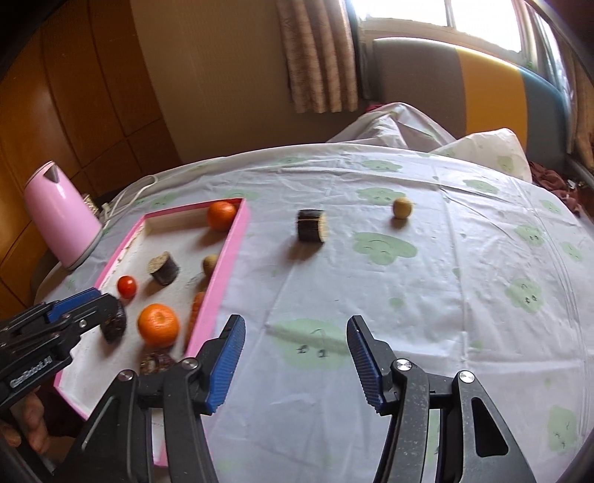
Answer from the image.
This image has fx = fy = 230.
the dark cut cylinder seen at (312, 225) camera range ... 0.225 m.
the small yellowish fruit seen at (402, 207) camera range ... 0.238 m.
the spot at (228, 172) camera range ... 0.411 m.
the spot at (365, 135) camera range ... 0.569 m.
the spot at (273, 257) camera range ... 0.243 m.
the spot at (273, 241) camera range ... 0.260 m.
